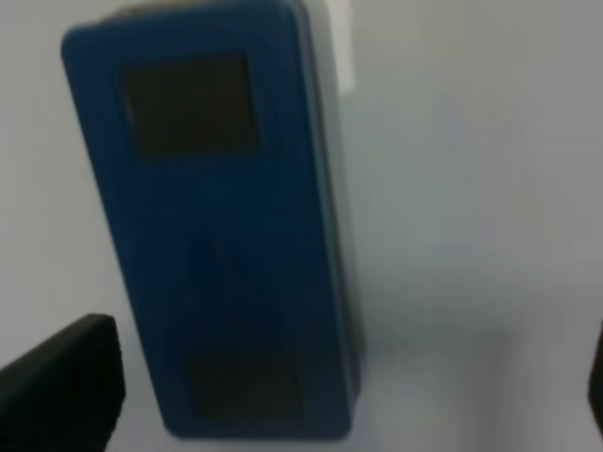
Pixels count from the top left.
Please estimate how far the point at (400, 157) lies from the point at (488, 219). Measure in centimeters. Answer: Around 2.6 cm
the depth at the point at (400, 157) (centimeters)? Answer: Around 14.3 cm
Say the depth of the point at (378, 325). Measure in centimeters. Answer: Around 15.9 cm
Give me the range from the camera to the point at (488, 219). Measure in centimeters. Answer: Around 14.1 cm
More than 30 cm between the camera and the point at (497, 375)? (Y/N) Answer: N
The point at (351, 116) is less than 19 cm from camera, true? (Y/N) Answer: Y
